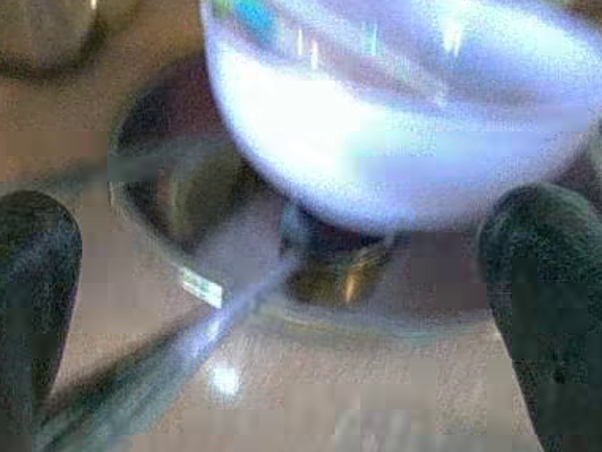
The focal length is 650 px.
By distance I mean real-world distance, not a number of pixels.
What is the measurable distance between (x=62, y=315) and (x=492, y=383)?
0.461 ft

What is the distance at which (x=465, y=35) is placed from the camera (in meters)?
0.255

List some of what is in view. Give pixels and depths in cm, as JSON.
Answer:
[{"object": "bowl", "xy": [406, 113], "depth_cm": 16.8}, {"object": "plate", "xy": [242, 247], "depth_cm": 21.9}]

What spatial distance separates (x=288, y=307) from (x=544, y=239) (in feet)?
0.363

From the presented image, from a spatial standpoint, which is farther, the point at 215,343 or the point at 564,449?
the point at 215,343

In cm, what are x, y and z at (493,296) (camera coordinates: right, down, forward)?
(2.9, 1.1, 9.9)

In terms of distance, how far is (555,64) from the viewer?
0.793 ft

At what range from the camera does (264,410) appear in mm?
179

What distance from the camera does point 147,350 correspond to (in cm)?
18.9

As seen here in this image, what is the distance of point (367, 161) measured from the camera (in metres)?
0.180

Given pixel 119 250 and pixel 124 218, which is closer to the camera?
pixel 124 218

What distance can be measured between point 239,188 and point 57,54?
0.130 metres

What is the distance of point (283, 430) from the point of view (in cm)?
17.5

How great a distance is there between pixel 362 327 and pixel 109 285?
0.083m

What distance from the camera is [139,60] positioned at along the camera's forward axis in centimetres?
31.1

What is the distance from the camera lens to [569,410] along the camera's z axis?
3.11 inches

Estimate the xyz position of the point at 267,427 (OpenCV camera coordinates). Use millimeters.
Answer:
(-9, 55, 175)

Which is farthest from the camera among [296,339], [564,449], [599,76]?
[599,76]
